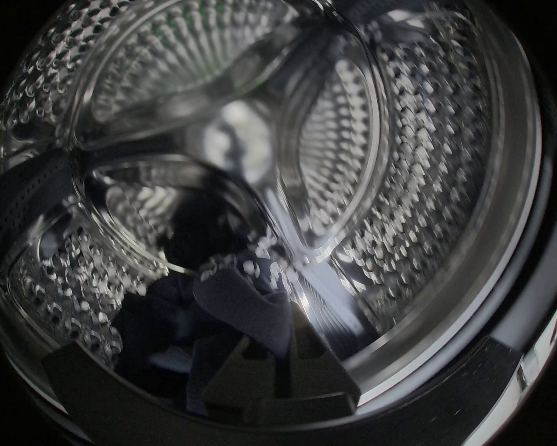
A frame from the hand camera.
[request] how far away is pixel (238, 93) from the camera in this shot
[reply] 0.137 meters
[request] How far off is pixel (239, 94) from whoever took this picture?
[reply] 0.138 meters
[request] From the camera, how far is pixel (187, 97)?
[reply] 0.123 meters
